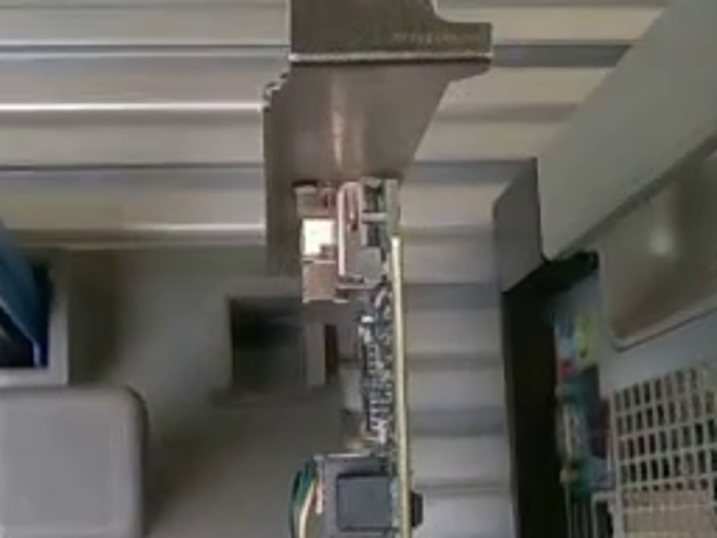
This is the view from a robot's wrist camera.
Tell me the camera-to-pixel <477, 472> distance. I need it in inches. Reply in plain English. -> Close to 13.5 inches.
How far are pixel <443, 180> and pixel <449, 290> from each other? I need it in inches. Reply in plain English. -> Around 1.4 inches.
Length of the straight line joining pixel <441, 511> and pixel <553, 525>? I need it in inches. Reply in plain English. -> Somewhere around 1.4 inches.
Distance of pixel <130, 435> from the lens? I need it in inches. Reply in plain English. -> It's roughly 7.4 inches from the lens.
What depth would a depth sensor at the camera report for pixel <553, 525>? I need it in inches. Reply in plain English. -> I'd estimate 12.8 inches.
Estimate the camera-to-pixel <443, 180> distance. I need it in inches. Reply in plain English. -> I'd say 14.4 inches.
